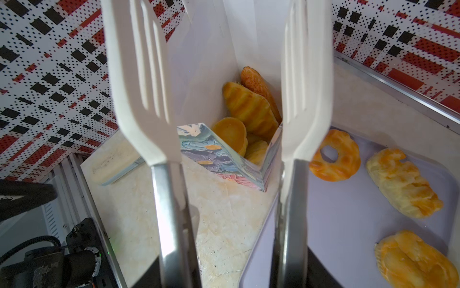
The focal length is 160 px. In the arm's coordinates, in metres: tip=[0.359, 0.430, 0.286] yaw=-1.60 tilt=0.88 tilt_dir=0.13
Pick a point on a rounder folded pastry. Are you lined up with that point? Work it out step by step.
Rounder folded pastry: at (413, 259)
Spot straight below the gripper: (256, 218)
Error right in the picture ≈ 0.232 m
Error up in the picture ≈ -0.052 m
Picture right, in the arm's axes = (cos(yaw), sin(yaw)) = (cos(-1.60), sin(-1.60)) = (-0.029, -1.000)
Picture up, in the arm's axes = (-sin(yaw), cos(yaw)) = (1.000, -0.029)
Move = error right * picture right + error up * picture up = 0.232 * (-0.029, -1.000) + (-0.052) * (1.000, -0.029) = (-0.059, -0.230) m
Goal = tip + move = (0.359, 0.430) + (-0.059, -0.230) = (0.300, 0.200) m
Length of the move = sqrt((-0.059)^2 + (-0.230)^2) = 0.237 m
Lined up (within 0.02 m)? 0.237 >= 0.02, so no
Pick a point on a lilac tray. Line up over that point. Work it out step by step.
Lilac tray: at (348, 224)
Spot straight below the gripper: (256, 218)
Error right in the picture ≈ 0.171 m
Error up in the picture ≈ -0.011 m
Picture right, in the arm's axes = (cos(yaw), sin(yaw)) = (cos(-1.60), sin(-1.60)) = (-0.029, -1.000)
Picture up, in the arm's axes = (-sin(yaw), cos(yaw)) = (1.000, -0.029)
Move = error right * picture right + error up * picture up = 0.171 * (-0.029, -1.000) + (-0.011) * (1.000, -0.029) = (-0.016, -0.171) m
Goal = tip + move = (0.359, 0.430) + (-0.016, -0.171) = (0.343, 0.259) m
Length of the move = sqrt((-0.016)^2 + (-0.171)^2) = 0.172 m
Lined up already (within 0.02 m)? 0.172 >= 0.02, so no
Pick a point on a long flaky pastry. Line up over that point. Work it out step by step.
Long flaky pastry: at (403, 184)
Spot straight below the gripper: (256, 218)
Error right in the picture ≈ 0.252 m
Error up in the picture ≈ 0.048 m
Picture right, in the arm's axes = (cos(yaw), sin(yaw)) = (cos(-1.60), sin(-1.60)) = (-0.029, -1.000)
Picture up, in the arm's axes = (-sin(yaw), cos(yaw)) = (1.000, -0.029)
Move = error right * picture right + error up * picture up = 0.252 * (-0.029, -1.000) + 0.048 * (1.000, -0.029) = (0.041, -0.253) m
Goal = tip + move = (0.359, 0.430) + (0.041, -0.253) = (0.400, 0.177) m
Length of the move = sqrt(0.041^2 + (-0.253)^2) = 0.256 m
Lined up already (within 0.02 m)? 0.256 >= 0.02, so no
